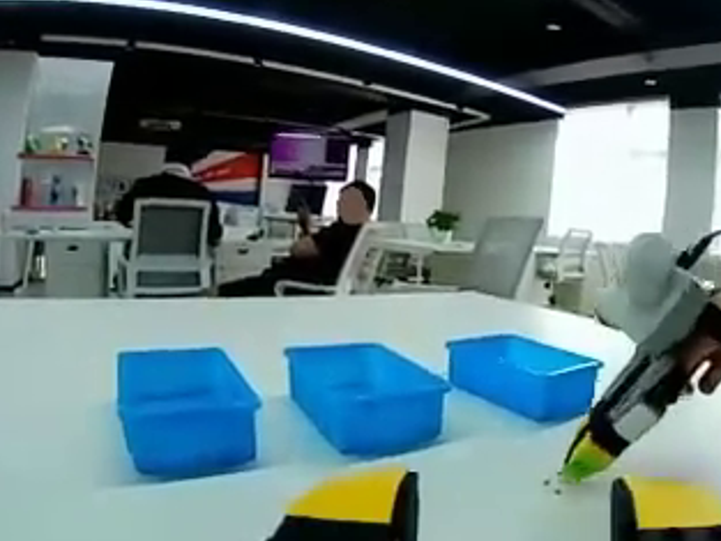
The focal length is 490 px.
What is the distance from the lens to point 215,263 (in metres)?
2.729

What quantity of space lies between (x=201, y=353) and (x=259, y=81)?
526.3cm

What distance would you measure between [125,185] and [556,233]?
4.816 metres

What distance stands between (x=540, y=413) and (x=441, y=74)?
481.1 centimetres

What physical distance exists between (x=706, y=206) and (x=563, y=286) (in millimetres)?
1510

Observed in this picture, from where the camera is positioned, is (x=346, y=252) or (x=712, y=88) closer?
(x=346, y=252)

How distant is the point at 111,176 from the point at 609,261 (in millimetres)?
5365

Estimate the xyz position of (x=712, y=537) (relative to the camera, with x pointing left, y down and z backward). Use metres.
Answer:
(-0.057, 0.049, -0.059)

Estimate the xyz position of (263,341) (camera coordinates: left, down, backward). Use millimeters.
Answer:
(160, 113, -779)

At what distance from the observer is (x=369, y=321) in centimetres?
99.7

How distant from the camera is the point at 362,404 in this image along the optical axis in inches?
16.37

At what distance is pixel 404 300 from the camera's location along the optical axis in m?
1.253

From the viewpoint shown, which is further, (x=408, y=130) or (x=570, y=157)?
(x=408, y=130)

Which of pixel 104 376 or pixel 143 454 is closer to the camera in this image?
pixel 143 454

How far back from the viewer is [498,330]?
3.099ft

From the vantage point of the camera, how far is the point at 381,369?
565 mm

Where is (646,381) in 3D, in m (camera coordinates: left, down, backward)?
(-0.209, 0.086, -0.314)

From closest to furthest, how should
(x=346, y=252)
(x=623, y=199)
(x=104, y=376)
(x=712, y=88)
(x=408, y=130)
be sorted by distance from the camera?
(x=104, y=376) < (x=346, y=252) < (x=712, y=88) < (x=623, y=199) < (x=408, y=130)

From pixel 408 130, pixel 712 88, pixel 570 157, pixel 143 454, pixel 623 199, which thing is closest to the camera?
pixel 143 454

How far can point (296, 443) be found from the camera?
1.431ft

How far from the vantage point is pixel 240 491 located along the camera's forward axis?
0.342 meters

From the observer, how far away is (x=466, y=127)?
553.9 centimetres

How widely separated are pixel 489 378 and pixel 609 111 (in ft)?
15.369
